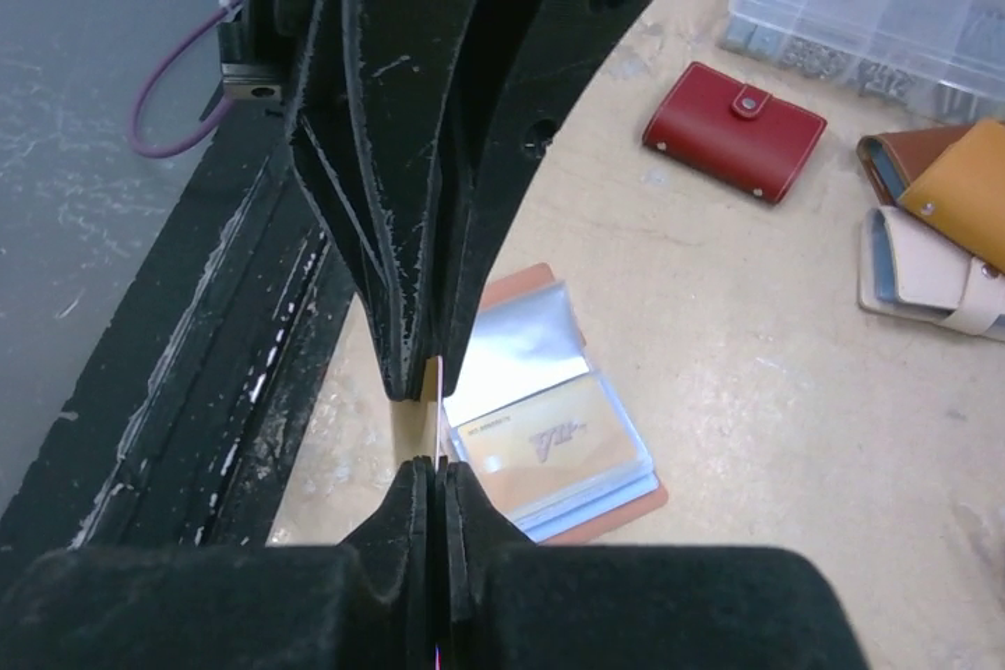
To slide the tan-gold credit card at [547, 443] horizontally in the image until it touches the red pouch, which way does the tan-gold credit card at [547, 443] move, left or right?
right

If you nudge a selection box from the red pouch to the tan-gold credit card at [547, 443] on this image using arrow keys, do you press right or left?
left

